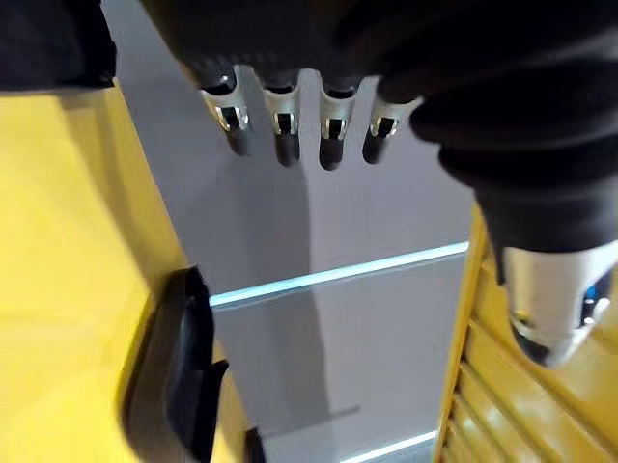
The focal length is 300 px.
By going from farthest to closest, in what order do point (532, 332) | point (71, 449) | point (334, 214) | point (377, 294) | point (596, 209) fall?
point (377, 294) > point (334, 214) > point (71, 449) > point (532, 332) > point (596, 209)

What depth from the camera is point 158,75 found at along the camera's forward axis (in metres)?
0.649

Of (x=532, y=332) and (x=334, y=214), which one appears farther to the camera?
(x=334, y=214)

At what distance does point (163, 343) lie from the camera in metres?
0.346

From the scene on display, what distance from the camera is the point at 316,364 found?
124.5 cm

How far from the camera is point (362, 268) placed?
106.8cm

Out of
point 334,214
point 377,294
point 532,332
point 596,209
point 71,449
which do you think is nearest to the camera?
point 596,209

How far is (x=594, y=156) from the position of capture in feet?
0.352

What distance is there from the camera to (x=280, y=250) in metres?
0.935

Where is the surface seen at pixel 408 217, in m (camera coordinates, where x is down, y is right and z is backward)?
(-0.104, 0.317, -1.011)

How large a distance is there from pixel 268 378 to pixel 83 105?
111.2 centimetres

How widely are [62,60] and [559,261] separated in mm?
420

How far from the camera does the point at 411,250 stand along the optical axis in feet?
3.563

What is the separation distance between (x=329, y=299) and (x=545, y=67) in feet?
3.379

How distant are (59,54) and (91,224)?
6.22 inches

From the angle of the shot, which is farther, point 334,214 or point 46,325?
point 334,214

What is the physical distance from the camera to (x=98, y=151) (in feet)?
1.149

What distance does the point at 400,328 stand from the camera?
4.194 feet

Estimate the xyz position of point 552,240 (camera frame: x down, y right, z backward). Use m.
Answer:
(-0.004, 0.110, -0.140)

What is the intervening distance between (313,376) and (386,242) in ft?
2.179

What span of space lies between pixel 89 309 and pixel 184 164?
0.543 metres

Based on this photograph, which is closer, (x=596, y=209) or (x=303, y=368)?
(x=596, y=209)

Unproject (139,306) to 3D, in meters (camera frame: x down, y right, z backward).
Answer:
(0.072, -0.217, -0.377)
